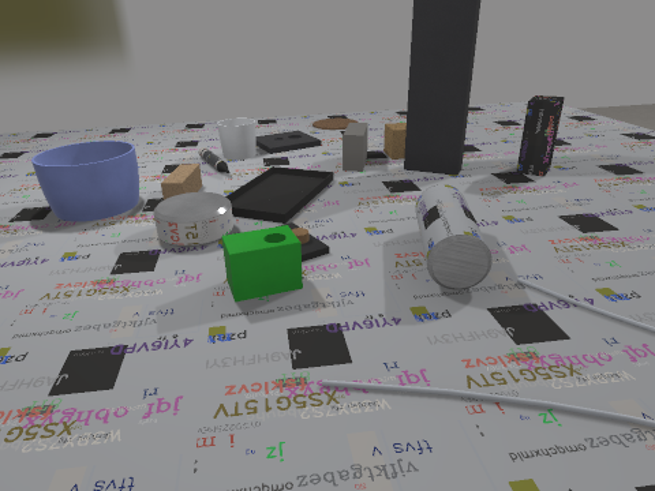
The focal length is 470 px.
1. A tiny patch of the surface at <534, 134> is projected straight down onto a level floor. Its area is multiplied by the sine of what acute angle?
0 deg
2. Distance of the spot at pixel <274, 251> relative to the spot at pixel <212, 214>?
0.131m
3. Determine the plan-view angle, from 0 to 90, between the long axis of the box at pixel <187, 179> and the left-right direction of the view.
88 deg
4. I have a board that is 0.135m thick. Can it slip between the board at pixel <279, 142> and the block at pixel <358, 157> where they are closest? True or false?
False
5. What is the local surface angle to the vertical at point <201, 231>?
0 deg
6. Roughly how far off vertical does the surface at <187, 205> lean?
90 deg
